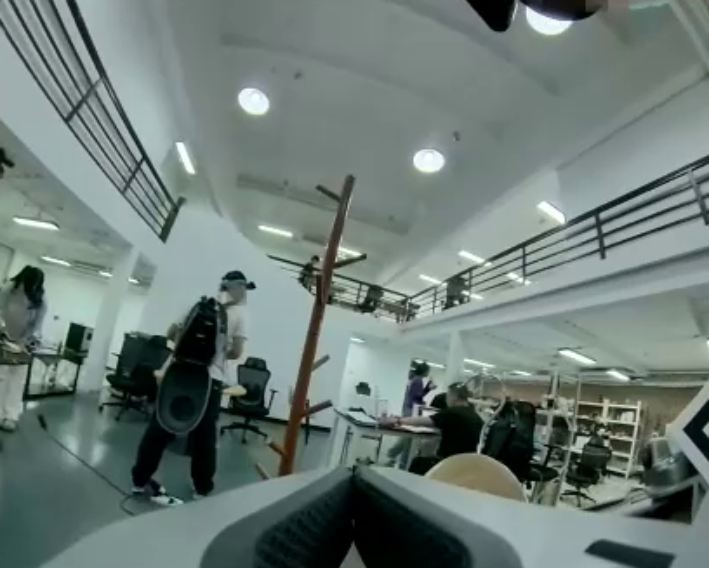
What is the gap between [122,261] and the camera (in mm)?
3632

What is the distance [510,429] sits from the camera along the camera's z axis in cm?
189.8

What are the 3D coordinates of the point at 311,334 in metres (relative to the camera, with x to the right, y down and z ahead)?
(-0.109, 0.127, 0.658)

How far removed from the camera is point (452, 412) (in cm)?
218.1

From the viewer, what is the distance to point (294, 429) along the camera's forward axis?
1.878 ft

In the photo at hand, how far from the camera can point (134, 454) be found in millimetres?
1733

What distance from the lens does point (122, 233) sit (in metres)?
3.343

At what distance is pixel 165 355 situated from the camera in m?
3.449

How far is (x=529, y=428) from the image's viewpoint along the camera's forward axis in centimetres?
254.9

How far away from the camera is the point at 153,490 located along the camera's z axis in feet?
4.133
